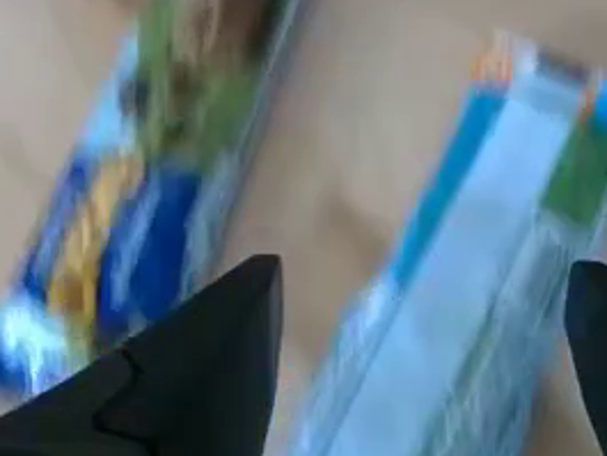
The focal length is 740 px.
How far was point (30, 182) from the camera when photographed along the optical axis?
0.17 m

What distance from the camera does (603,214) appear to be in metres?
0.14

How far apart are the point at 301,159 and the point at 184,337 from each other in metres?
0.09

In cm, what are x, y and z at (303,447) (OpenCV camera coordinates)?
(0.0, 3.5, 12.3)

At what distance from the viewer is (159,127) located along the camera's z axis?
0.15 meters

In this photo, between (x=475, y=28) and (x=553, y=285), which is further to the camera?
(x=475, y=28)

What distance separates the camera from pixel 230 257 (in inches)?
6.13

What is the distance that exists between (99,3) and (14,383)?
9.8 cm

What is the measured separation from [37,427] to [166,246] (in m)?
0.08

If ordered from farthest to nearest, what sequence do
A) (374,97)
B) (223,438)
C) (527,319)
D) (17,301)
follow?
(374,97) → (17,301) → (527,319) → (223,438)

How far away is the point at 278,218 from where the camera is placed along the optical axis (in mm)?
157

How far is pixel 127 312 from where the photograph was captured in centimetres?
13.8

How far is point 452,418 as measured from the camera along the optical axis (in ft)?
0.39

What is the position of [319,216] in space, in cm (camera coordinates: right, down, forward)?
(0.4, -0.3, 15.5)

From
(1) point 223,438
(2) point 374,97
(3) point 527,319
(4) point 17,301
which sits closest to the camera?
(1) point 223,438

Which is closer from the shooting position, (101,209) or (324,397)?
(324,397)

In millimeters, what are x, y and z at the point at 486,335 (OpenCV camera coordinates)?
(31, 18, 123)

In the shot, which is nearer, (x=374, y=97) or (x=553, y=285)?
(x=553, y=285)

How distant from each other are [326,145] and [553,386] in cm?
6.8

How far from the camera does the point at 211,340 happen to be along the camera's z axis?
81 mm

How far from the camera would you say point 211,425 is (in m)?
0.08

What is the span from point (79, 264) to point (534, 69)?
3.76 inches

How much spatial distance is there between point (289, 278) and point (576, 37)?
85mm
